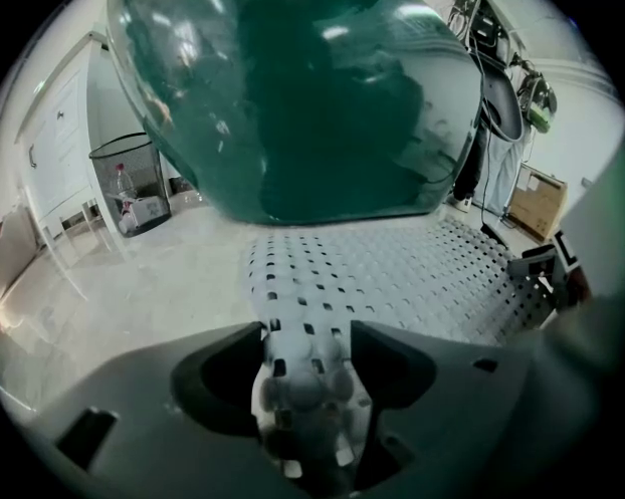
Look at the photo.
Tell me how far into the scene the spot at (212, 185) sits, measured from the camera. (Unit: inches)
about 9.5 inches
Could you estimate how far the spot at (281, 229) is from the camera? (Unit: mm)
about 307 millimetres
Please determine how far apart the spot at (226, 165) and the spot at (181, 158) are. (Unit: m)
about 0.097 metres
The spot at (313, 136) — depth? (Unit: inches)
about 7.2 inches
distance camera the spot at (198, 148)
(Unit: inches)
about 7.0 inches
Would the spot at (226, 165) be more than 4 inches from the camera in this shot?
yes
